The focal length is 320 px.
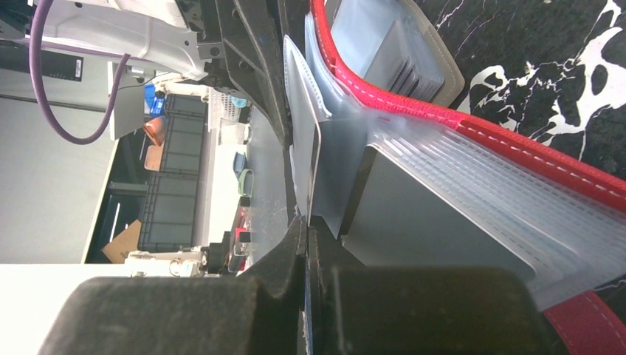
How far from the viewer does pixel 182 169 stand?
8.301ft

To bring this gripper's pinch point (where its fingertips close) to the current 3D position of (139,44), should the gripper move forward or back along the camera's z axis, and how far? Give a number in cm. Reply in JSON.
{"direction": "forward", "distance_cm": 25.0}

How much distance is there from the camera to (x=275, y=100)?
5.92 inches

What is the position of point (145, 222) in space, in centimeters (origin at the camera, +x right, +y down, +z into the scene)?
(-118.9, 29.8, 225.5)

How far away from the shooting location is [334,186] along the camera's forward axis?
13.1 centimetres

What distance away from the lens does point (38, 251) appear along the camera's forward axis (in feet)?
7.474

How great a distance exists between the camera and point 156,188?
2.398 m

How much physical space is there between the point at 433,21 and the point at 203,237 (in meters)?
2.342

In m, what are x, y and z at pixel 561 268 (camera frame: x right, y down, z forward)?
(0.066, 0.023, 0.085)

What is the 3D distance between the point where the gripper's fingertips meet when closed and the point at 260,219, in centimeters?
58.6

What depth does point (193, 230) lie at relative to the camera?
2317 millimetres

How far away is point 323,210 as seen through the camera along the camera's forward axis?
0.141 metres

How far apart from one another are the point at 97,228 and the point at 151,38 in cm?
261.2

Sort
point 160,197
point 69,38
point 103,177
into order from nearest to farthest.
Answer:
point 69,38 → point 160,197 → point 103,177

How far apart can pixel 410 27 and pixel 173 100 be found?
2.995 metres

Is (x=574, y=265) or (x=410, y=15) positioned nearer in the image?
(x=574, y=265)

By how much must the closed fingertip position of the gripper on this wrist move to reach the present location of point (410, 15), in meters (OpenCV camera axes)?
(0.066, -0.128, 0.061)

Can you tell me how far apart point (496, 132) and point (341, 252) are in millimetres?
56

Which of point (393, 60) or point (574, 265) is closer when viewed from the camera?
point (574, 265)

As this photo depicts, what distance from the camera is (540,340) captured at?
0.096 feet

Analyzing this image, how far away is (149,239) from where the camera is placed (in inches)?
86.83

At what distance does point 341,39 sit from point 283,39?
138 millimetres

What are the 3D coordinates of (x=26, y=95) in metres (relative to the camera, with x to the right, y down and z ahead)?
(-2.566, -0.764, 2.826)

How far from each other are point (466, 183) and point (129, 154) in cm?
324.3

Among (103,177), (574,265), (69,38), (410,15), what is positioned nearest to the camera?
(574,265)

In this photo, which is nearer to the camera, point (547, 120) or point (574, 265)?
point (574, 265)

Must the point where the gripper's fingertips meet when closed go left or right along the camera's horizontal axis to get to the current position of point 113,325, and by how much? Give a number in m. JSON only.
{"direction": "left", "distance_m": 0.017}
